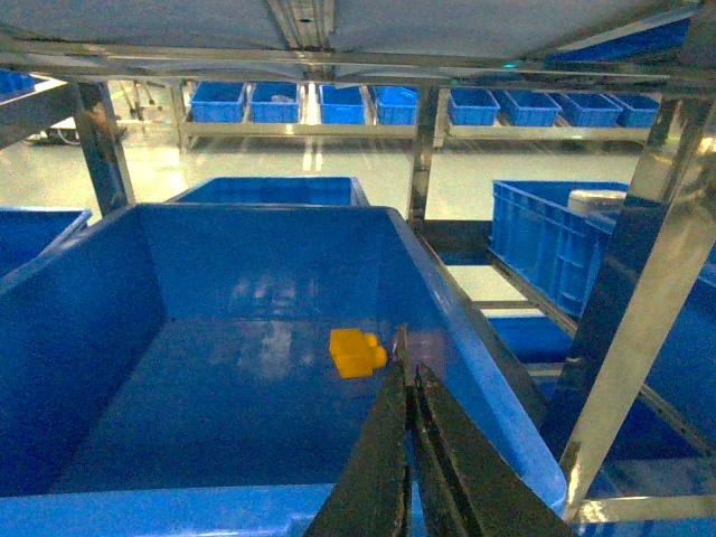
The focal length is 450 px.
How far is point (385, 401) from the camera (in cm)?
8.3
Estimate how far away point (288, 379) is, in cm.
53.0
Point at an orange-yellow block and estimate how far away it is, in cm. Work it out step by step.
Location: (356, 351)
Edges: (331, 353), (386, 353)
Size in the image = 386 − 331 = 55 px
True size ≈ 6.6 cm
Distance from the camera = focal length × true size / size in the image = 450 × 6.6 / 55 = 54.0 cm
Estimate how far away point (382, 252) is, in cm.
61.5
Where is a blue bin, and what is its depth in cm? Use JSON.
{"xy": [170, 377], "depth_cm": 52.7}
